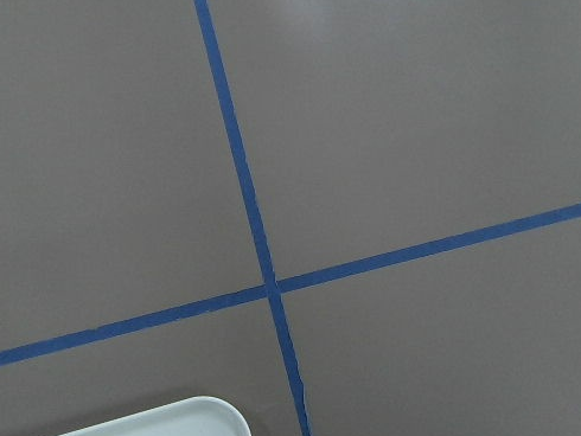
[request] Estimate depth: the surface at (161, 238). (in mm) Digits only.
[reply] 415
[request] Need depth of the surface at (151, 372) from the camera. (in mm) Digits only.
[reply] 397
[request] Next, the distance between the surface at (144, 338) and the surface at (459, 96). (in mm) Digits only.
[reply] 307
[request] Say the depth of the surface at (376, 127). (in mm) Digits only.
[reply] 435
